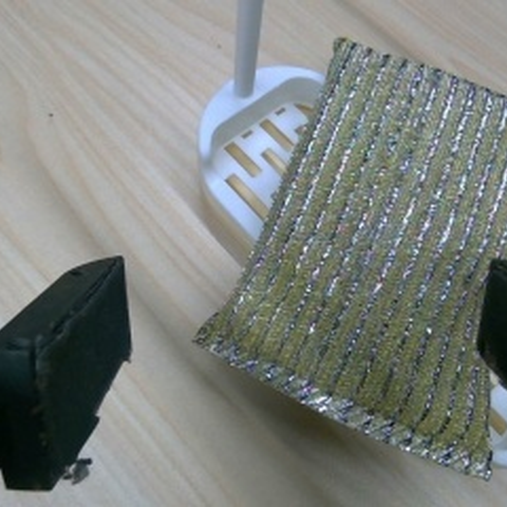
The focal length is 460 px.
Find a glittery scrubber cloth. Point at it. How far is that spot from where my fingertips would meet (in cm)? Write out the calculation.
Where the fingertips would meet: pixel (299, 279), depth ~ 11.2 cm
Glittery scrubber cloth: pixel (417, 195), depth ~ 14.6 cm
Ahead = object depth - fingertip depth = 14.6 - 11.2 = 3.4 cm
Right of the fingertips ~ 4.0 cm
Down from the fingertips ~ -2.5 cm
Distance = sqrt(ahead**2 + right**2 + down**2) = sqrt(3.4**2 + 4.0**2 + (-2.5)**2) = 5.8 cm
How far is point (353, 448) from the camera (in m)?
0.155
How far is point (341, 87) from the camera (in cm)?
15.6
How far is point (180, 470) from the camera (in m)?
0.149
